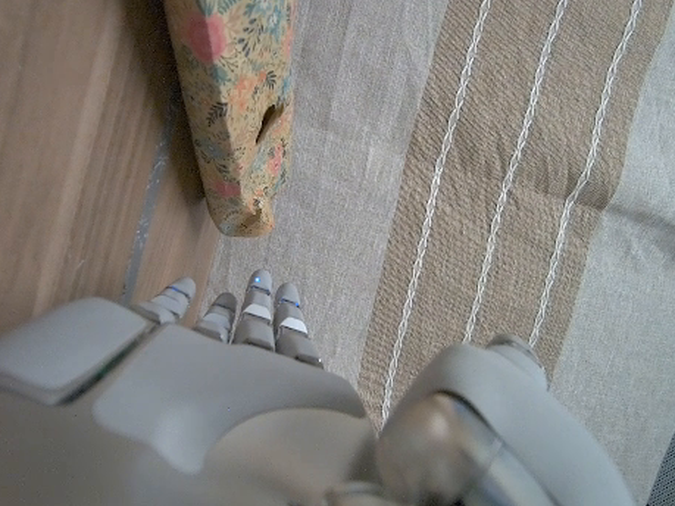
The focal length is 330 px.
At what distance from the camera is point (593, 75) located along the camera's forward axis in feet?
1.79

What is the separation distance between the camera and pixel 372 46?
0.50 metres

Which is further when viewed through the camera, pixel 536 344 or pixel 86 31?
pixel 536 344

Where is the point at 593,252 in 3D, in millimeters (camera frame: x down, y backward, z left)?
(0, -570, -409)

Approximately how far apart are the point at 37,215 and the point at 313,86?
1.433ft

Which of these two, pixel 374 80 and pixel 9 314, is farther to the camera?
pixel 374 80

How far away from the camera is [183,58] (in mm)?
172

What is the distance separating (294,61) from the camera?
49.1 centimetres

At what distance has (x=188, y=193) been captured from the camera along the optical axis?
29.7cm

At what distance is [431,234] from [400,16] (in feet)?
0.98

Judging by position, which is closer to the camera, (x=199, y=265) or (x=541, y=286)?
(x=199, y=265)

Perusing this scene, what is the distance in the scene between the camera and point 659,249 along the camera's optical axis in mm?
584

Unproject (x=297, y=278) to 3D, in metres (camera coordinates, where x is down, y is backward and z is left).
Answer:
(0.038, -0.507, 0.064)

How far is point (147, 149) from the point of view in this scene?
0.667 ft

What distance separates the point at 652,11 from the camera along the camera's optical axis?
0.55m

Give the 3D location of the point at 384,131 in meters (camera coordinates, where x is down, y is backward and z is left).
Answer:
(-0.170, -0.513, -0.069)

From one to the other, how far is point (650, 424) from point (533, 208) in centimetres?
41.4

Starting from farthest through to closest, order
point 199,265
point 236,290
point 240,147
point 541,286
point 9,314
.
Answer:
1. point 541,286
2. point 236,290
3. point 199,265
4. point 240,147
5. point 9,314

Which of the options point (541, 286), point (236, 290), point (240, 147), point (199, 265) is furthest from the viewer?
point (541, 286)

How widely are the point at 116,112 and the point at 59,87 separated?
40 millimetres

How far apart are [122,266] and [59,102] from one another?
0.374 ft

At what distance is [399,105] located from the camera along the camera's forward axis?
0.51 meters

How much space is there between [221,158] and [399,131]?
35.1 cm
